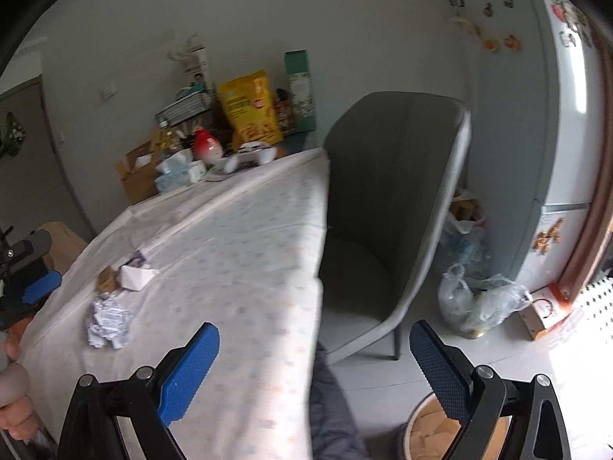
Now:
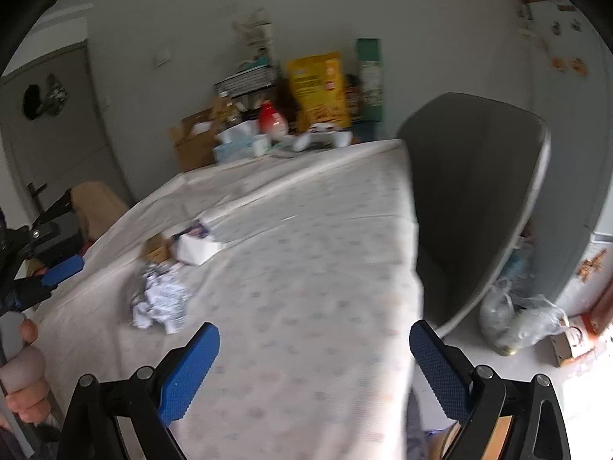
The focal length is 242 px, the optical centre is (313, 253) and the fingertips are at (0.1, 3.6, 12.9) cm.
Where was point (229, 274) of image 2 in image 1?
[160, 295]
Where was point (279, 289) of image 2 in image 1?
[195, 302]
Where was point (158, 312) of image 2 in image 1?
[106, 331]
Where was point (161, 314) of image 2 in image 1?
[109, 333]
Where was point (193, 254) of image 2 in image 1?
[134, 281]
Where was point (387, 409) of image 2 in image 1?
[278, 399]
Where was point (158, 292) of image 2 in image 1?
[104, 315]
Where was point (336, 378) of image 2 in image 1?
[232, 373]
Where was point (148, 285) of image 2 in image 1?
[95, 310]
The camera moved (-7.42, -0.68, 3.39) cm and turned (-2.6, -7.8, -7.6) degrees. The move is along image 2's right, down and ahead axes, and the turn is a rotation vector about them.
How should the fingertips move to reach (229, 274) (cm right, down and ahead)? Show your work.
Same point in image 1: (160, 295)
Lens distortion: too large to triangulate
Depth by eye ≈ 27.0 cm
Right of the camera ≈ -9.8 cm
Down from the camera ≈ 2.5 cm
From the fingertips = (right, down, depth) - fingertips = (-9.8, 2.5, 27.0) - (0.1, 3.6, 12.9) = (-9.9, -1.1, 14.1) cm
If I closed now, would that point be between the fingertips? no
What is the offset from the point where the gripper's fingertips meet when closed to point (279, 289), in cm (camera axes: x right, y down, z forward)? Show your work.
Same point in image 1: (195, 302)
Lens distortion: too large to triangulate
Depth by eye ≈ 24.2 cm
Right of the camera = (x - centre x) * depth / focal length = (279 - 313) * 24.2 / 242 = -3.4 cm
Down from the camera = (y - centre y) * depth / focal length = (289 - 253) * 24.2 / 242 = 3.6 cm
From the fingertips = (right, down, depth) - fingertips = (-3.4, 3.6, 24.2) - (0.1, 3.6, 12.9) = (-3.5, 0.0, 11.3) cm
If I closed now, would that point be between the fingertips? no
